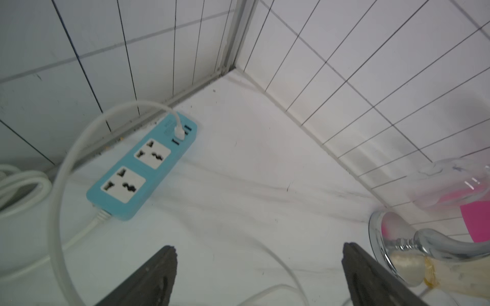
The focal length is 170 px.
Q1. How far apart are the jaw tips and the blue strip at (143, 169)? Round it.
A1. 21 cm.

